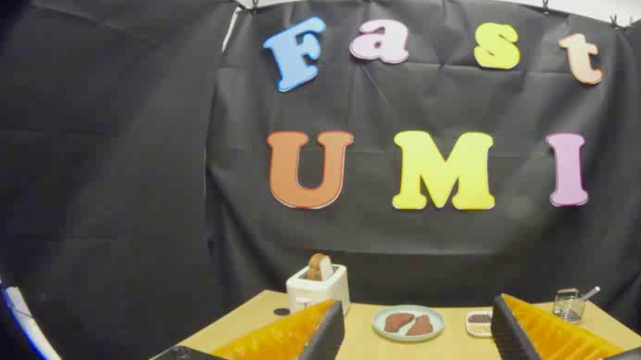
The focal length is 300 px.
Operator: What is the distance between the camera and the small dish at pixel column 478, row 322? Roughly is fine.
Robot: 661 millimeters
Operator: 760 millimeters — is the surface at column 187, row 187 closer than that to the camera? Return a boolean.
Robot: False
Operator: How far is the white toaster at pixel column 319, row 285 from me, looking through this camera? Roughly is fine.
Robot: 731 millimeters
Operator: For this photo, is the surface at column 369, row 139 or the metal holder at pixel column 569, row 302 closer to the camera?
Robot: The metal holder at pixel column 569, row 302
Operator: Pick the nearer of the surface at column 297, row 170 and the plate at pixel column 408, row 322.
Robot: The plate at pixel column 408, row 322
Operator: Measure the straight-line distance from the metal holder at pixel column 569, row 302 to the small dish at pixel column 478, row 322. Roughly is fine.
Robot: 267 millimeters
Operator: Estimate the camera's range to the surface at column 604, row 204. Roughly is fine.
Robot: 730 millimeters
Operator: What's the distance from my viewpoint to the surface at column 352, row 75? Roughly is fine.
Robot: 1082 millimeters
